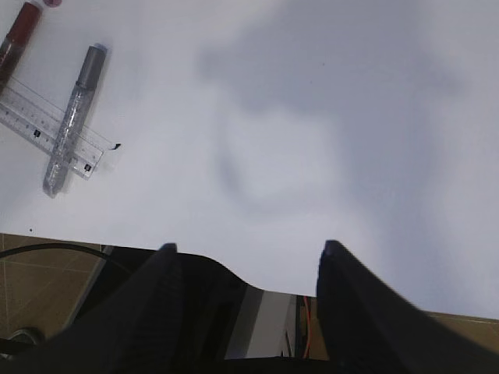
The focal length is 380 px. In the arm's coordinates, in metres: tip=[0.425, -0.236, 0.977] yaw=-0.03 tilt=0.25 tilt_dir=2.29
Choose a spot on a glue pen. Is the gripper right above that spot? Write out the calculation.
Glue pen: at (79, 105)
Going straight down, the gripper lands at: (283, 147)
Gap right in the picture ≈ -0.163 m
Gap up in the picture ≈ 0.031 m
Picture right, in the arm's axes = (cos(yaw), sin(yaw)) = (cos(-0.03), sin(-0.03)) = (1.000, -0.030)
Picture up, in the arm's axes = (-sin(yaw), cos(yaw)) = (0.030, 1.000)
Move = gap right × picture right + gap up × picture up = -0.163 × (1.000, -0.030) + 0.031 × (0.030, 1.000) = (-0.162, 0.036) m
New position = tip + move = (0.425, -0.236) + (-0.162, 0.036) = (0.263, -0.200) m
Distance to move = √((-0.162)² + 0.036²) = 0.166 m
Lined up (within 0.02 m)? 0.166 ≥ 0.02, so no
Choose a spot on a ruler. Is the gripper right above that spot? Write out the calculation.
Ruler: at (26, 113)
Going straight down, the gripper lands at: (283, 147)
Gap right in the picture ≈ -0.212 m
Gap up in the picture ≈ 0.024 m
Picture right, in the arm's axes = (cos(yaw), sin(yaw)) = (cos(-0.03), sin(-0.03)) = (1.000, -0.030)
Picture up, in the arm's axes = (-sin(yaw), cos(yaw)) = (0.030, 1.000)
Move = gap right × picture right + gap up × picture up = -0.212 × (1.000, -0.030) + 0.024 × (0.030, 1.000) = (-0.211, 0.030) m
New position = tip + move = (0.425, -0.236) + (-0.211, 0.030) = (0.214, -0.206) m
Distance to move = √((-0.211)² + 0.030²) = 0.213 m
Lined up (within 0.02 m)? 0.213 ≥ 0.02, so no
